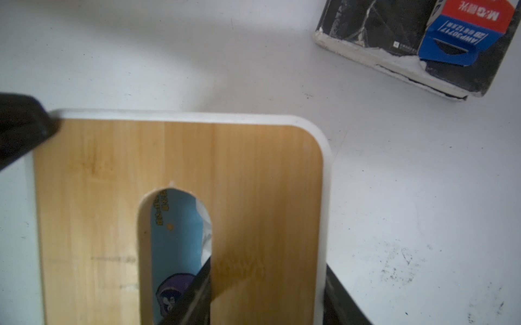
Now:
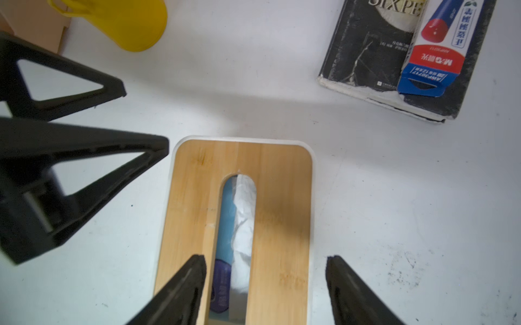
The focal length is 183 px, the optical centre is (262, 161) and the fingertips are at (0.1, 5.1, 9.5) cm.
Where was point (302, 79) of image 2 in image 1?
[294, 34]
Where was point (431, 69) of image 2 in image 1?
[468, 25]
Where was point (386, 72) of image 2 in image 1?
[406, 28]
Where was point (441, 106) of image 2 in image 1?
[469, 79]
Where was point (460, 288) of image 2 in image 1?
[453, 281]
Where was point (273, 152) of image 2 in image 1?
[240, 143]
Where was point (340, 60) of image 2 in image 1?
[348, 7]
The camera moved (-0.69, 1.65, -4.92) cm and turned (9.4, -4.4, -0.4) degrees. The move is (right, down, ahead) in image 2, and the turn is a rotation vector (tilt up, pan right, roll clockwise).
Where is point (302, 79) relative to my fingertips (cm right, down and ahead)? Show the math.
Same point in image 1: (294, 34)
Lens distortion: small
Corrected for the turn = (294, 34) rotated by (-9.4, 4.4, 0.4) degrees = (306, 73)
Parallax in y = 73 - 79 = -6 px, too small to triangulate
Estimated depth ≈ 23.7 cm
Right of the camera ≈ 5.3 cm
Down from the camera ≈ -9.9 cm
From the fingertips = (right, down, depth) - fingertips = (5.3, -9.9, 23.7) - (0.1, 5.1, 9.5) = (5.2, -15.0, 14.2) cm
Between the fingers? no
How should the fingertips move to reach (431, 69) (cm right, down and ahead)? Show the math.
Same point in image 1: (468, 25)
Lens distortion: small
Corrected for the turn = (468, 25) rotated by (-9.4, 4.4, 0.4) degrees = (479, 59)
Parallax in x = 479 - 431 = 48 px
Pixels from centre = 479 - 262 = 217 px
Depth = (focal length · move right - pixels from centre · move ahead) / parallax = (183 · (-0.69) - 217 · (-4.92)) / 48 = (-126.27 - (-1067.64)) / 48 = 941.37 / 48 = 19.6 cm
Right of the camera ≈ 18.1 cm
Down from the camera ≈ -9.3 cm
From the fingertips = (right, down, depth) - fingertips = (18.1, -9.3, 19.6) - (0.1, 5.1, 9.5) = (18.0, -14.4, 10.1) cm
Between the fingers? no
